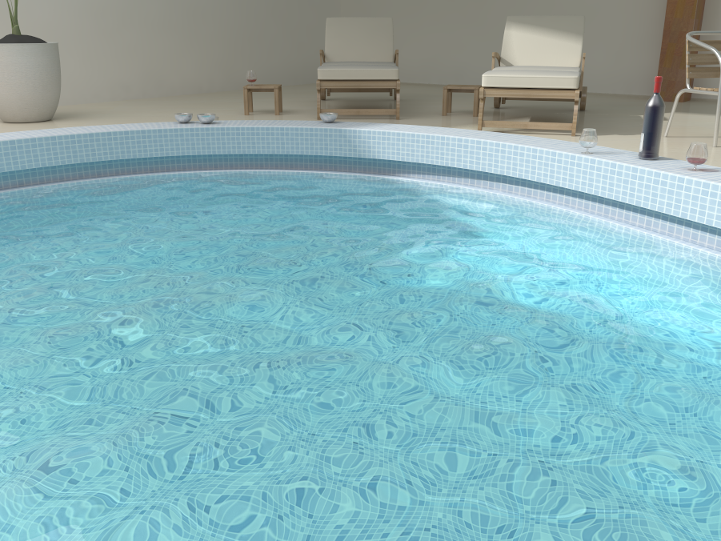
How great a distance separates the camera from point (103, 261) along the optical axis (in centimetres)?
328

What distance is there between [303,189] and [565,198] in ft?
5.51

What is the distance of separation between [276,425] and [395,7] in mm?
8883

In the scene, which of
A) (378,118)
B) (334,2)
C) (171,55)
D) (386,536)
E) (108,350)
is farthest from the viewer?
(334,2)

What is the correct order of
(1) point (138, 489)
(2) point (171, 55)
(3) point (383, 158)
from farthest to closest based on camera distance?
(2) point (171, 55) → (3) point (383, 158) → (1) point (138, 489)

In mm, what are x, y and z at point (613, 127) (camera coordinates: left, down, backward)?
(-2023, -1143, -5689)

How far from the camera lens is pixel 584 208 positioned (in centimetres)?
418

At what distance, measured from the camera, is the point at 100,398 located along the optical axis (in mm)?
2066

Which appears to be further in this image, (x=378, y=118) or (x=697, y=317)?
(x=378, y=118)

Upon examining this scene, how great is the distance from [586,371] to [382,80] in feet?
14.4

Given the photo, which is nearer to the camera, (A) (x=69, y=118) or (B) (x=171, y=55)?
(A) (x=69, y=118)

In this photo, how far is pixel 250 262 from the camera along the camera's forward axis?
10.7 feet

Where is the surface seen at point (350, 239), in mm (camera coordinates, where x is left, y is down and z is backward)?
(53, -157, -3607)

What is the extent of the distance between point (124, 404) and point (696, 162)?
2916 mm

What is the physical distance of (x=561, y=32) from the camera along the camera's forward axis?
6443 mm

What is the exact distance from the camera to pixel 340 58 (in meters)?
7.25

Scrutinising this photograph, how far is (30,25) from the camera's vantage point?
22.7ft

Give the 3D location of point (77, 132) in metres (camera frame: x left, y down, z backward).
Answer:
(1.96, -0.95, -4.90)

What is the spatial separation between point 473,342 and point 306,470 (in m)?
0.90

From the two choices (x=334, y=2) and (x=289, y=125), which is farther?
(x=334, y=2)

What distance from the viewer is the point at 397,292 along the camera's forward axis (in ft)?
9.48

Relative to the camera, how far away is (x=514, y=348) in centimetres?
239

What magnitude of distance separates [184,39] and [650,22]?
530 centimetres
